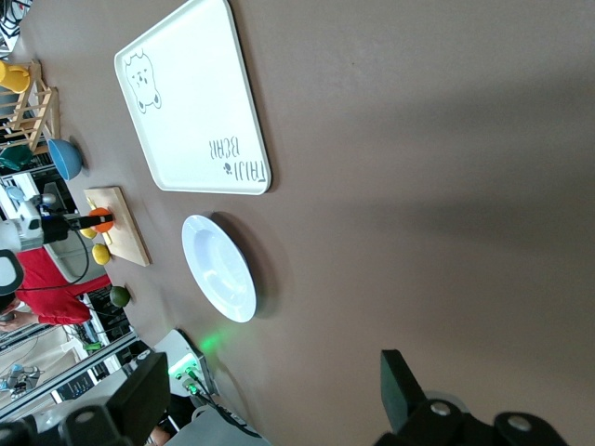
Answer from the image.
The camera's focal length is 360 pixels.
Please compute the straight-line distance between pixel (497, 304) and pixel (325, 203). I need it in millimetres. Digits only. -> 216
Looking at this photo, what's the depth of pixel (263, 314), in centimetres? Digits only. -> 67.7
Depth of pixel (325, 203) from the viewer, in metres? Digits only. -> 0.449
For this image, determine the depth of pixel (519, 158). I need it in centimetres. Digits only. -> 28.1
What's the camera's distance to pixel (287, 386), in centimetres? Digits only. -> 72.7
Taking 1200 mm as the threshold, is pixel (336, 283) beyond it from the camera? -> no
